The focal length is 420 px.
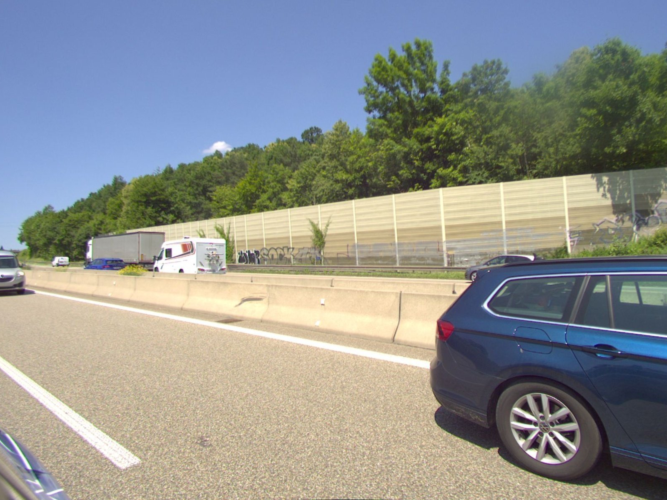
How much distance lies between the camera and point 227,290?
1032cm

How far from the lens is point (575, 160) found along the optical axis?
28384 mm

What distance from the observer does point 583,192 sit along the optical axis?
26.7 meters

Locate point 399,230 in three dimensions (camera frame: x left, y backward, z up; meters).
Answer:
(-4.99, -31.24, 1.46)

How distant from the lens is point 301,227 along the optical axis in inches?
1513

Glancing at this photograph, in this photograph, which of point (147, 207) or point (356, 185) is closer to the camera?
point (356, 185)

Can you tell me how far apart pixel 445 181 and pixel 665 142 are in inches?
546

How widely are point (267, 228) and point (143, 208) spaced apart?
3687 cm

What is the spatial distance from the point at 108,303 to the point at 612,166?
30465mm

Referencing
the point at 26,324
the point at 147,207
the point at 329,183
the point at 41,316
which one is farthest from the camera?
the point at 147,207

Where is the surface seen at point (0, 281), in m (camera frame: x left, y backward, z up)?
(13.88, -17.97, -1.27)

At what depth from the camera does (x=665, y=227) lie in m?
24.4

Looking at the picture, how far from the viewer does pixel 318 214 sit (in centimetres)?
3686

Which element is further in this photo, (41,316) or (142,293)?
(142,293)

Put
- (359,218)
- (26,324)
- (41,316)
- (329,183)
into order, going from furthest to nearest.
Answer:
(329,183) > (359,218) > (41,316) > (26,324)

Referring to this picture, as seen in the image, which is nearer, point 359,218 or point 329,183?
point 359,218

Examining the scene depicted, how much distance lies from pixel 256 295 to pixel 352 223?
25310mm

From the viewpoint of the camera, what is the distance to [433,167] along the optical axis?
32195 mm

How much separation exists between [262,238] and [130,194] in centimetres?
4080

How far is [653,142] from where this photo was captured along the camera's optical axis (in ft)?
85.8

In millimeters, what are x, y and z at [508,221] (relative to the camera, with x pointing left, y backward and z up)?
(-11869, -27737, 1892)

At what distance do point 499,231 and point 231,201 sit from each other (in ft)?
147

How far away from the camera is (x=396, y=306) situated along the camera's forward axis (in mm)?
6846
